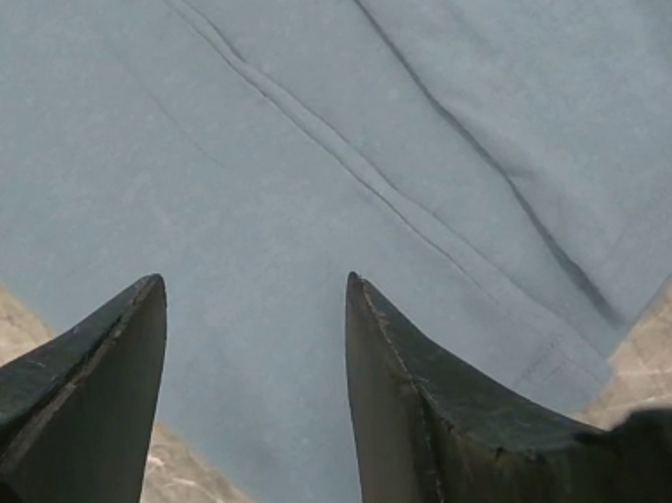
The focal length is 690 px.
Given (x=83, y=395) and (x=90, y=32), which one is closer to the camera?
(x=83, y=395)

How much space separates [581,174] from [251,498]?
17.2 centimetres

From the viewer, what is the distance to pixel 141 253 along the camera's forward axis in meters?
0.24

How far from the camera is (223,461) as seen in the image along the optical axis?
258 mm

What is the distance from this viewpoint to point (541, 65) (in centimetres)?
25.7

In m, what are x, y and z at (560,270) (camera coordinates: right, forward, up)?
(0.083, 0.266, -0.007)

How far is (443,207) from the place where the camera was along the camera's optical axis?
25.8cm

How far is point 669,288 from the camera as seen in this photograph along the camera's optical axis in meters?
0.27

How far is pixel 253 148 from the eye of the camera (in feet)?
0.81

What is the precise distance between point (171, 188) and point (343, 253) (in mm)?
67

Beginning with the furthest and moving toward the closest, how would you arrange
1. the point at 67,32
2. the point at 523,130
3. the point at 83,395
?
the point at 523,130
the point at 67,32
the point at 83,395

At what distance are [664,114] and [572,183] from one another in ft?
0.14

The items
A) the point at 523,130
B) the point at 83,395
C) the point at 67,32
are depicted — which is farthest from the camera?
the point at 523,130

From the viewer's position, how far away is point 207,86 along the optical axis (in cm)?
24.2

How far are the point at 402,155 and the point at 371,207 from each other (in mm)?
23

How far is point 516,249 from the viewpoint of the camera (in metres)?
0.26

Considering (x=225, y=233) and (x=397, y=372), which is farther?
(x=225, y=233)

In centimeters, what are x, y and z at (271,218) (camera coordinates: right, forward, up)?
(-2.4, 24.9, 1.2)

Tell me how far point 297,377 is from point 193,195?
0.08 meters

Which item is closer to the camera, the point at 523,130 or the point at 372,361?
the point at 372,361

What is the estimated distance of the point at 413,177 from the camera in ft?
0.84

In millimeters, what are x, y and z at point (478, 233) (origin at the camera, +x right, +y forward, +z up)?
(52, 261, 7)

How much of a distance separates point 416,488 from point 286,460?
7.78 inches
